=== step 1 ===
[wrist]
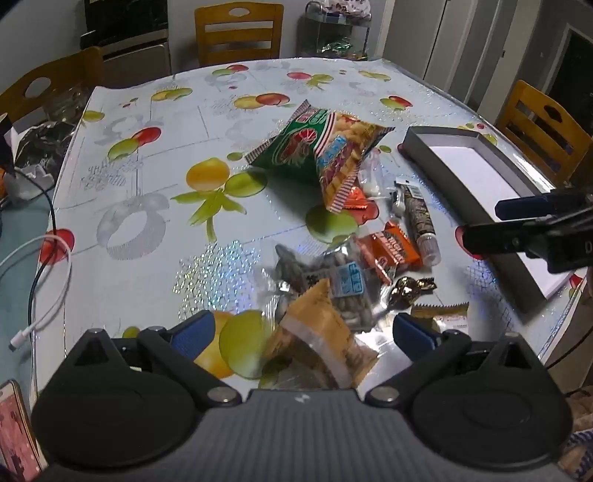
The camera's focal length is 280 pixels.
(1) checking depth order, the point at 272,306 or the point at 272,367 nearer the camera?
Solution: The point at 272,367, by the look of it.
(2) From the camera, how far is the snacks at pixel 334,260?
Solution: It's about 21.0 centimeters away.
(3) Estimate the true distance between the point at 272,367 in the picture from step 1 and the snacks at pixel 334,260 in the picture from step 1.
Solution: Somewhere around 9.3 centimeters.
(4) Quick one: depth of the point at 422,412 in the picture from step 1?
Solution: I'd say 5.0 centimeters.
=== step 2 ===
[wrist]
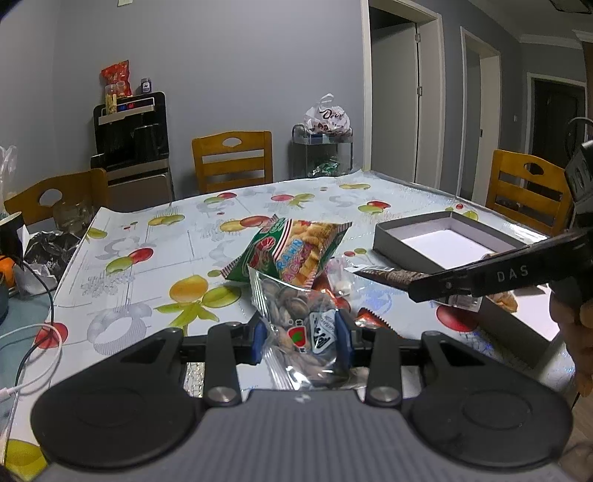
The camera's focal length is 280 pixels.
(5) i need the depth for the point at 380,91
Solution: 246.1 centimeters, roughly.
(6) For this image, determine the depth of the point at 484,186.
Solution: 287.8 centimeters from the camera.
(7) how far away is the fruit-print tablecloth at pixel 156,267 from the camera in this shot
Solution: I'd estimate 38.0 centimeters.
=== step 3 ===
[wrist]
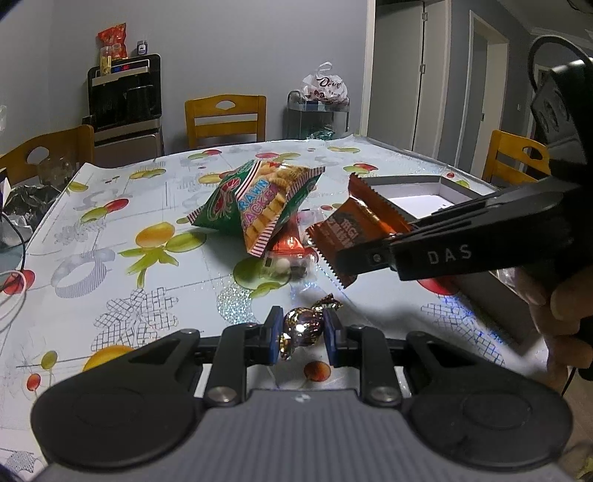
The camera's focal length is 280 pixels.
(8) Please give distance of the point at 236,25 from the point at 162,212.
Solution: I'd say 140.0 centimeters.
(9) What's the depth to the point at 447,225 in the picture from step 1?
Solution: 29.5 centimeters or so.
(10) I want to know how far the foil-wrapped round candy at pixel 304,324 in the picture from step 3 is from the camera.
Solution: Approximately 13.8 centimeters.
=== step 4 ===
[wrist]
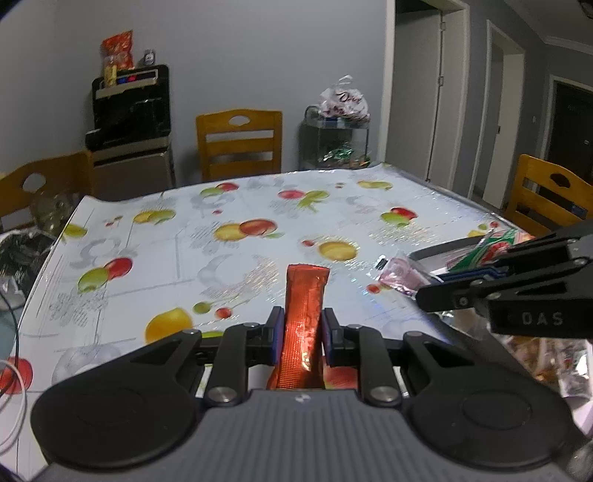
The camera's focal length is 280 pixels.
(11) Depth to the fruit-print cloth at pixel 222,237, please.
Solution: 41.1 centimeters, roughly.
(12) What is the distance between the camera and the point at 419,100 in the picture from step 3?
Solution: 215.4 centimeters, roughly.
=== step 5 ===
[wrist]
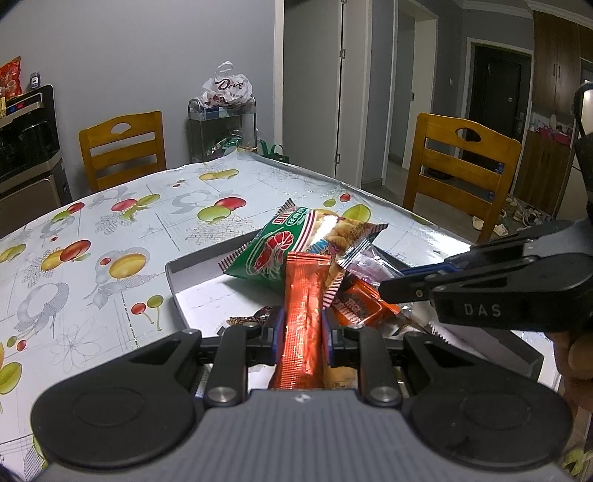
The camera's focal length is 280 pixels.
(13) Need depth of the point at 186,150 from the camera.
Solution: Looks like 138.5 centimeters.
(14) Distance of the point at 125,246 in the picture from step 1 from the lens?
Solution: About 23.6 centimeters.
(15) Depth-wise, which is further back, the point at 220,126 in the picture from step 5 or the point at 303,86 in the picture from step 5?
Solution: The point at 303,86 in the picture from step 5, I'd say.
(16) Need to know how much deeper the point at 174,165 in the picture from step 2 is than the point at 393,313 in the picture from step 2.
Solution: Just about 109.3 centimeters.
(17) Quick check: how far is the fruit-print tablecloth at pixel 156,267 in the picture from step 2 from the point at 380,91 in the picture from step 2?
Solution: Roughly 286.3 centimeters.
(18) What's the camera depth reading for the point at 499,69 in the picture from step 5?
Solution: The point at 499,69 in the picture from step 5 sits about 233.3 centimeters away.
